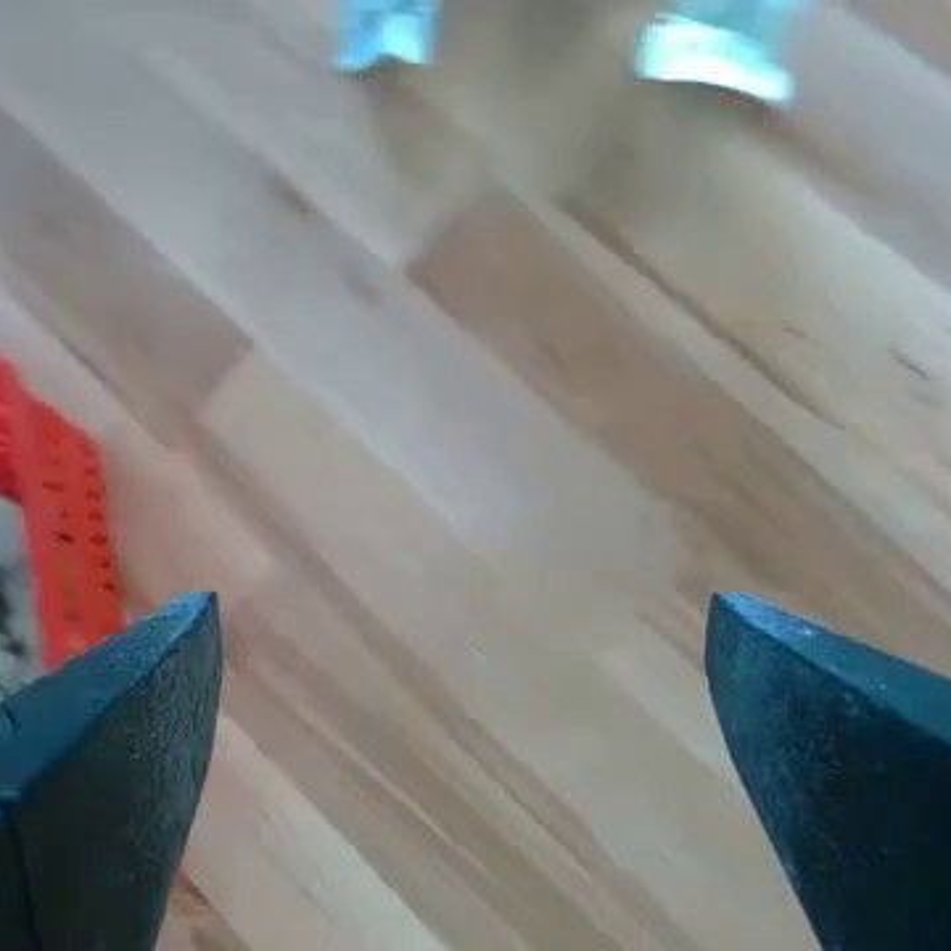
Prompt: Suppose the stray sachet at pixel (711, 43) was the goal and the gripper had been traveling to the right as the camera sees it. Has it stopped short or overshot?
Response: Stopped short.

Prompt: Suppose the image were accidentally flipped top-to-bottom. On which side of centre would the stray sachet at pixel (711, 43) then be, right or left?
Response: Right.

